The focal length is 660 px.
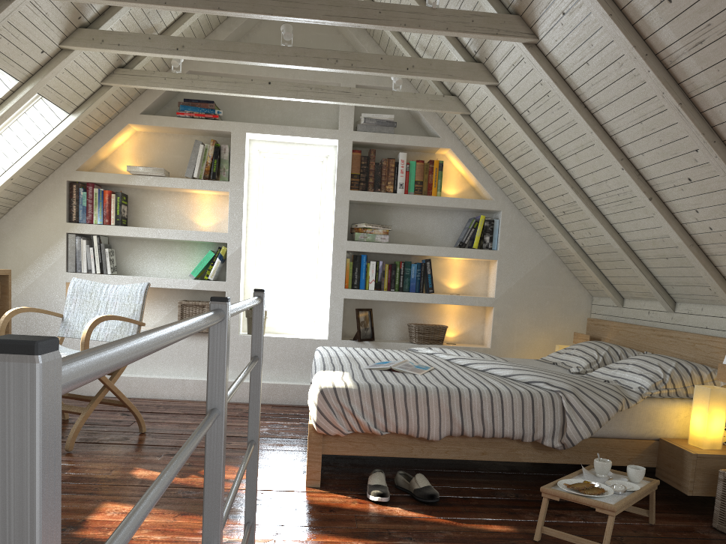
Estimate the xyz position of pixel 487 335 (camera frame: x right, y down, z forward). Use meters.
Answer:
(0.88, 0.45, 4.67)

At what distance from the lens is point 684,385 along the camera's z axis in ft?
9.32

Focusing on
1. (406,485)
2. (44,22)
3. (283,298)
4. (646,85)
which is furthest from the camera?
(283,298)

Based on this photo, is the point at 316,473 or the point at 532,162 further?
the point at 532,162

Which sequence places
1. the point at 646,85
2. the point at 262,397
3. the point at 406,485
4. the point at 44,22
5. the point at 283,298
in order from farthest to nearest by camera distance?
the point at 283,298, the point at 262,397, the point at 44,22, the point at 406,485, the point at 646,85

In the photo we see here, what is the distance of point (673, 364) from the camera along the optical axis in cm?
293

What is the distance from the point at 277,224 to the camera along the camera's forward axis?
4.82 m

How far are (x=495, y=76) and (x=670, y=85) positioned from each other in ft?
4.03

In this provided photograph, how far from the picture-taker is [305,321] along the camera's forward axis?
4.77 meters

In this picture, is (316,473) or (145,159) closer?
(316,473)

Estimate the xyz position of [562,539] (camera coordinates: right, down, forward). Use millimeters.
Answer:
(679, 906, 2146)

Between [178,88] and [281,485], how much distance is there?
2.39 m

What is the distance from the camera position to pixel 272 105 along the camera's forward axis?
184 inches

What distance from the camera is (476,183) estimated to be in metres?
4.62

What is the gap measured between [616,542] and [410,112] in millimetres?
3246

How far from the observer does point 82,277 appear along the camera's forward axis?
172 inches

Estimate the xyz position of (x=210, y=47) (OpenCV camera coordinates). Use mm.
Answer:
(-728, -1059, 3319)

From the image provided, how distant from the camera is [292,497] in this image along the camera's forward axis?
2507mm

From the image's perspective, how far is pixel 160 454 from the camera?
301cm

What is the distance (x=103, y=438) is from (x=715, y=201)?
294cm

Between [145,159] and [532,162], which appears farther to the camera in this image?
[145,159]

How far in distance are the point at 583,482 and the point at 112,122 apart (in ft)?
11.9

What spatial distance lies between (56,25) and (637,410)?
3075mm
